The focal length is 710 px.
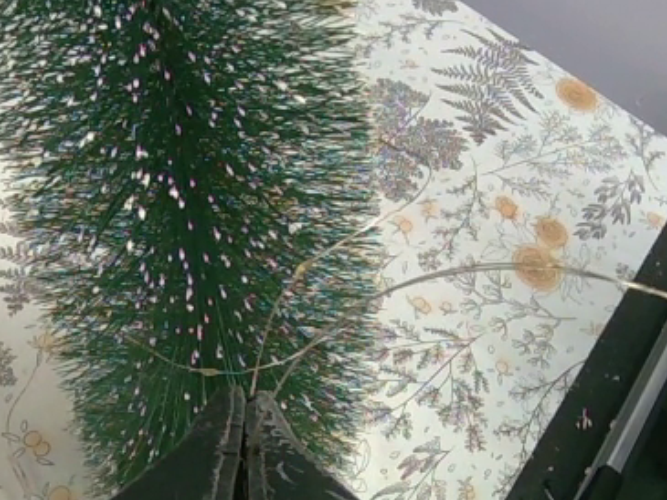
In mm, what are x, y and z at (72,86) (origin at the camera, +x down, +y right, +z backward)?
(-39, -62, -167)

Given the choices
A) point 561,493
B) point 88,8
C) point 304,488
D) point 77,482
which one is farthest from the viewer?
point 561,493

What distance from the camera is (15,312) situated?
40.9cm

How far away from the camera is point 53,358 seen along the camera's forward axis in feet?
1.310

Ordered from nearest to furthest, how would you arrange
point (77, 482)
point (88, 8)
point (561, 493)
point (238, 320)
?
1. point (88, 8)
2. point (238, 320)
3. point (77, 482)
4. point (561, 493)

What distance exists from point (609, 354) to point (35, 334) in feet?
1.309

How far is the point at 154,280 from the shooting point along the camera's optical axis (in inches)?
8.07

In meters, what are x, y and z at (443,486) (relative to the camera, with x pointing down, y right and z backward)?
(0.143, 0.066, -0.428)

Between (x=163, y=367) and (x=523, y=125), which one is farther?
(x=523, y=125)

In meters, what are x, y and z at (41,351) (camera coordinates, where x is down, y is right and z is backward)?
(0.059, -0.172, -0.400)

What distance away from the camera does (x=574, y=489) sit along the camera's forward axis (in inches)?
18.63

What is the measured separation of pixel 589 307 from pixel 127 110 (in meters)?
0.447

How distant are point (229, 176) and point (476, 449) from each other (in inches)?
12.51

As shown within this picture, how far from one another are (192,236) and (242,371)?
4.7 cm

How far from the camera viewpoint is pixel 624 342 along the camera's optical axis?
0.546 m

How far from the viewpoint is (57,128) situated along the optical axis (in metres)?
0.172

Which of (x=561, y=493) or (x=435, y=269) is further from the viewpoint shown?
(x=435, y=269)

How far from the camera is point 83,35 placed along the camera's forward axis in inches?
6.31

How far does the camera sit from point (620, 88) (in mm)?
728

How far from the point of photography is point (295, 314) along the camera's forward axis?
0.711 feet

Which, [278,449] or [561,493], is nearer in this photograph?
[278,449]

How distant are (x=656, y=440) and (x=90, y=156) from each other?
1.424ft

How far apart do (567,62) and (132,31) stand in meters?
0.644
